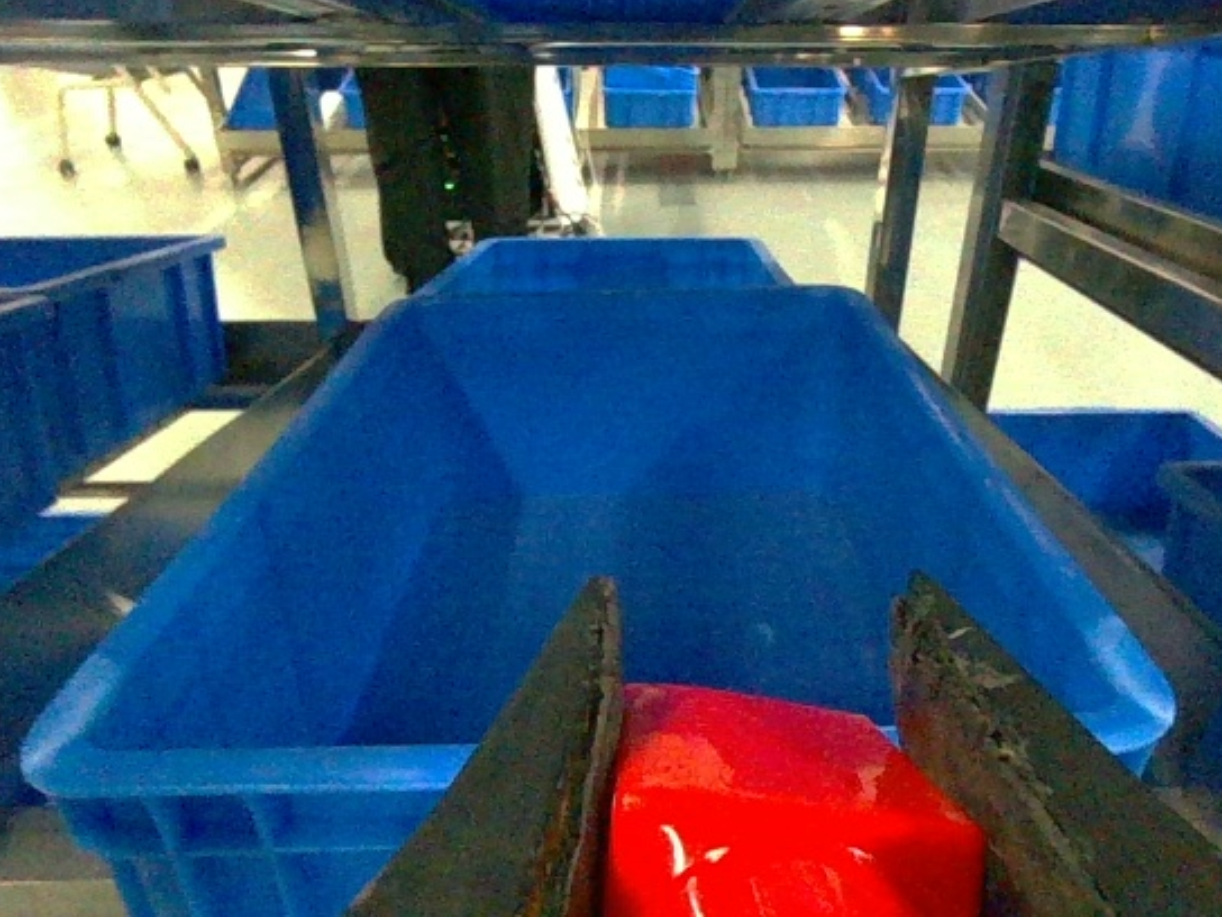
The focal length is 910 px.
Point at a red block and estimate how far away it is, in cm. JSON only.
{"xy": [785, 807], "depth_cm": 7.2}
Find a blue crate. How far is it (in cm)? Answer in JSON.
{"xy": [394, 583], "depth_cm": 54.0}
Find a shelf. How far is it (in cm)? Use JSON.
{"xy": [1110, 268], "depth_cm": 78.3}
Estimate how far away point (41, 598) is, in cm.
51.6
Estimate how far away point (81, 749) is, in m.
0.249
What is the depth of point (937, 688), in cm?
8.1
